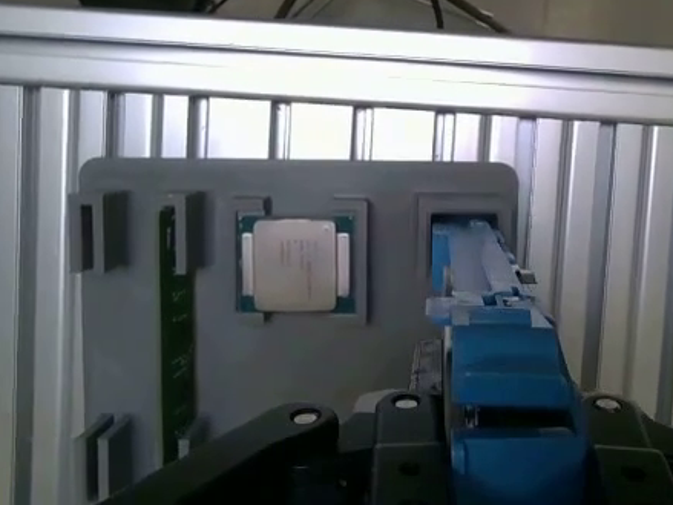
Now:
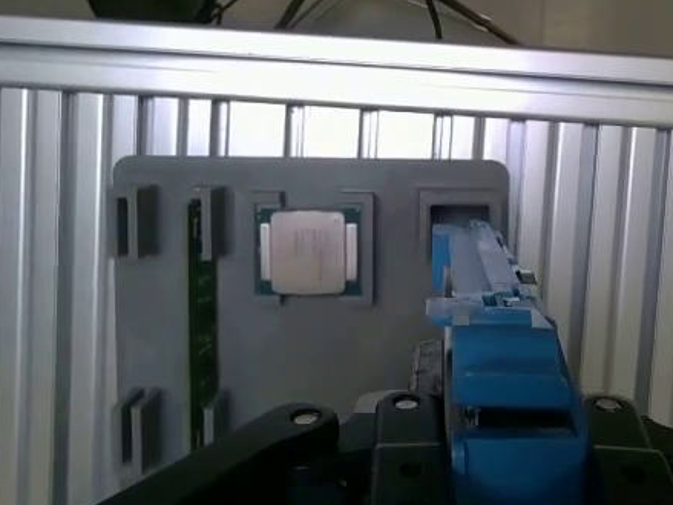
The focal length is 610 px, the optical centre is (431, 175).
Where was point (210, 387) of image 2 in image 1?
[187, 414]
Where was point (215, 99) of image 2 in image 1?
[193, 95]
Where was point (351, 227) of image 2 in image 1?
[343, 237]
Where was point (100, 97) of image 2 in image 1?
[65, 93]
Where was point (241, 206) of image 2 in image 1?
[221, 214]
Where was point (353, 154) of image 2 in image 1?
[346, 156]
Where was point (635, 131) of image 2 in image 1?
[656, 130]
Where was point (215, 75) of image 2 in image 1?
[193, 69]
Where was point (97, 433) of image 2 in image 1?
[63, 465]
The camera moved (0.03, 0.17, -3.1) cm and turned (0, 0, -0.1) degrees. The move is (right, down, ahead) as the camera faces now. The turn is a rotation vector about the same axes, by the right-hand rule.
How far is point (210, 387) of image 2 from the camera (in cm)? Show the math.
Same point in image 1: (187, 414)
Lens distortion: small
Without the rotation = (187, 414) rotated by (0, 0, 0.1) degrees = (187, 414)
Disparity in y = 414 - 387 = 27 px
Pixels from centre = 414 - 175 = 239 px
Depth = (focal length * move down - pixels from centre * move ahead) / disparity = (610 * 0.17 - 239 * (-3.1)) / 27 = (103.7 - (-740.9)) / 27 = 844.6 / 27 = 31.3 cm
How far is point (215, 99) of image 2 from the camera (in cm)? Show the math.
Same point in image 1: (193, 95)
Lens distortion: small
Without the rotation = (193, 95) rotated by (0, 0, 0.1) degrees = (193, 95)
Disparity in x = 193 - 215 = -22 px
Pixels from centre = 193 - 431 = -238 px
Depth = (focal length * move right - pixels from centre * move ahead) / disparity = (610 * 0.03 - (-238) * (-3.1)) / (-22) = (18.3 - 737.8) / (-22) = -719.5 / (-22) = 32.7 cm
